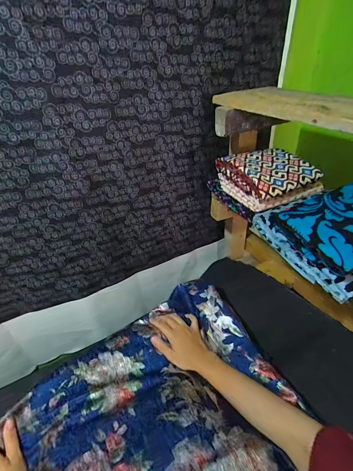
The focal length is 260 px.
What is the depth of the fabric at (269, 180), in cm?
56.6
